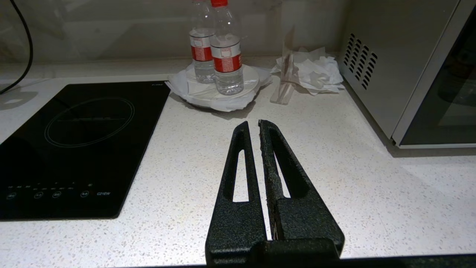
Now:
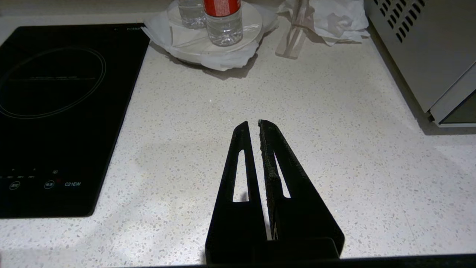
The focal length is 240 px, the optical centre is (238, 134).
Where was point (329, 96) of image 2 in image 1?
[313, 131]
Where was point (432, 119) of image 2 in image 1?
[394, 143]
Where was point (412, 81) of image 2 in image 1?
[378, 117]
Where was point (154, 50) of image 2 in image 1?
[172, 99]
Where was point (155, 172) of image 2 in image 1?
[171, 186]
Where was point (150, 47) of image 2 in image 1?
[169, 97]
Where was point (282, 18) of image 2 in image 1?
[275, 76]
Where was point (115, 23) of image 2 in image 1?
[142, 81]
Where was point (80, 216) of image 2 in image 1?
[107, 218]
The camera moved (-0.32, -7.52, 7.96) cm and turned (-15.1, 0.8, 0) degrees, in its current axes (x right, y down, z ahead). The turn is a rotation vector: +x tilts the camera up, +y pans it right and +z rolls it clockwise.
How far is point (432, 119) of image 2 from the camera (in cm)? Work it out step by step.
Match in image 1: (394, 143)
Lens distortion: small
Without the rotation = (394, 143) rotated by (15.1, -0.8, 0) degrees = (393, 79)
Parallax in y = 79 − 119 = -40 px
Pixels from centre = 79 − 134 = -55 px
Depth = (focal length × move down − pixels from centre × move ahead) ÷ parallax = (240 × (-7.52) − (-55) × 7.96) ÷ (-40) = (-1804.8 − (-437.8)) ÷ (-40) = -1367 ÷ (-40) = 34.2 cm
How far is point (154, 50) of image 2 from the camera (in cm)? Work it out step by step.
Match in image 1: (172, 99)
Lens distortion: small
Without the rotation = (172, 99) rotated by (15.1, -0.8, 0) degrees = (163, 30)
Parallax in y = 30 − 50 = -20 px
Pixels from centre = 30 − 134 = -104 px
Depth = (focal length × move down − pixels from centre × move ahead) ÷ parallax = (240 × (-7.52) − (-104) × 7.96) ÷ (-20) = (-1804.8 − (-827.84)) ÷ (-20) = -976.96 ÷ (-20) = 48.8 cm
